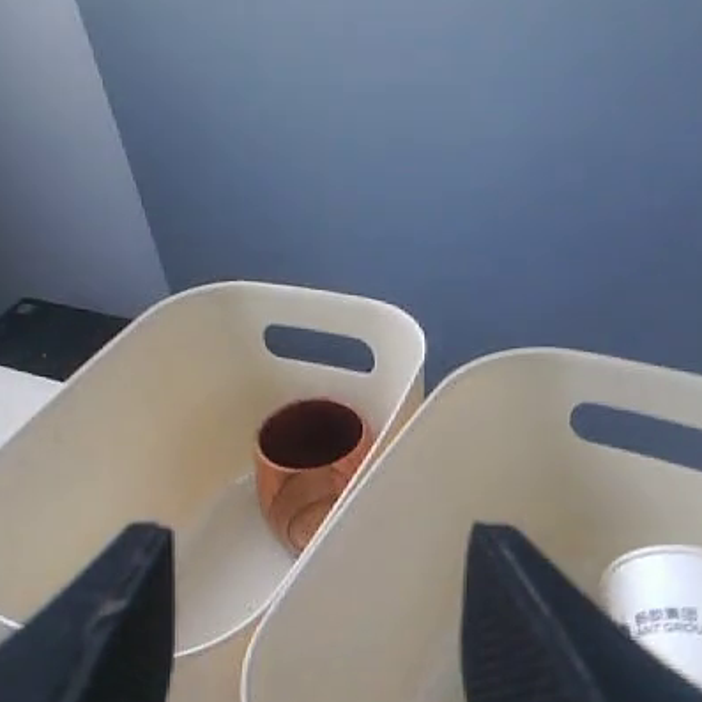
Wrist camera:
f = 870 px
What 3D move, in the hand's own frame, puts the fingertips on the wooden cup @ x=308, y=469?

0.005 m to the left, then 0.151 m down, then 0.317 m forward

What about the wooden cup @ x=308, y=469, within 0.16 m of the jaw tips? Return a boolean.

False

